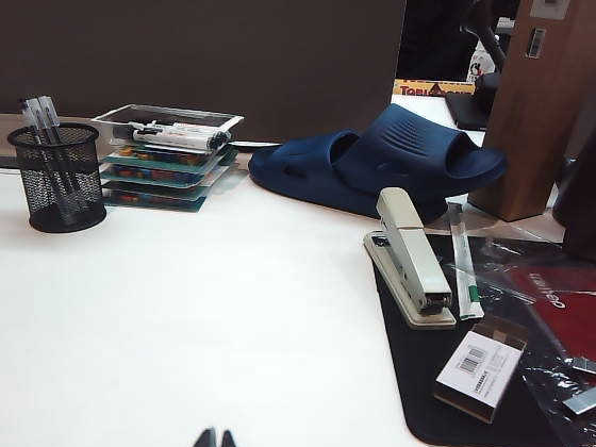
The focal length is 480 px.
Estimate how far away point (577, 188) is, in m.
0.562
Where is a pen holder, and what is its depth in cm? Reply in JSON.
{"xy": [60, 172], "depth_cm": 51.2}
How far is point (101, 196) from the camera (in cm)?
56.7
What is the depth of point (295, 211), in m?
0.599
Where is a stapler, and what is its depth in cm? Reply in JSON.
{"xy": [400, 250], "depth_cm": 43.5}
